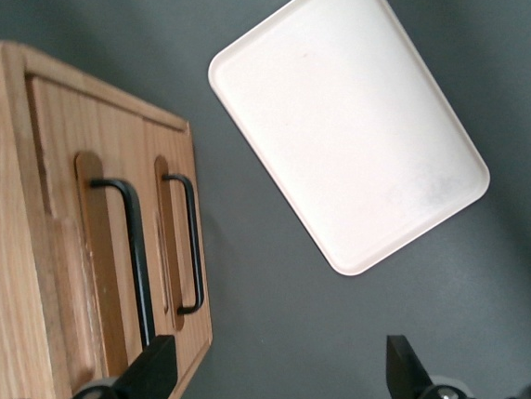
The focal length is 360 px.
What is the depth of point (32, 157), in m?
0.221
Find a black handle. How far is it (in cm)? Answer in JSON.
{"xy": [190, 204], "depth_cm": 41.2}
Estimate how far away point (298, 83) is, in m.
0.517
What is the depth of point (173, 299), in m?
0.415
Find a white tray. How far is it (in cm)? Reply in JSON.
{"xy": [327, 87], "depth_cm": 51.7}
